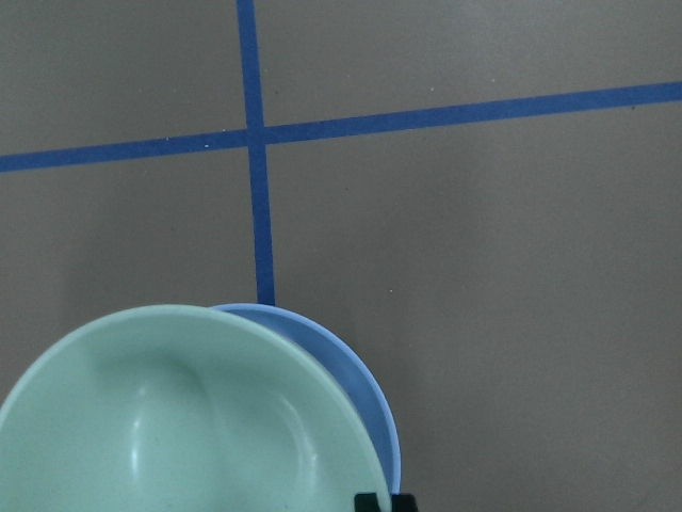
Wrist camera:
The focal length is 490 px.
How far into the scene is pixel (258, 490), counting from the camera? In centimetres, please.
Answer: 20.2 centimetres
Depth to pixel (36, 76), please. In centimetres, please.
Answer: 28.9 centimetres
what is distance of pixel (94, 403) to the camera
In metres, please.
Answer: 0.193 metres
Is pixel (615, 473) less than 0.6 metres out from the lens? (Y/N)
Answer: Y
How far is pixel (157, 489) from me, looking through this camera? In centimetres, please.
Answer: 20.1 centimetres
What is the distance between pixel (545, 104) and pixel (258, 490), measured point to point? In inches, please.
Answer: 9.1 inches
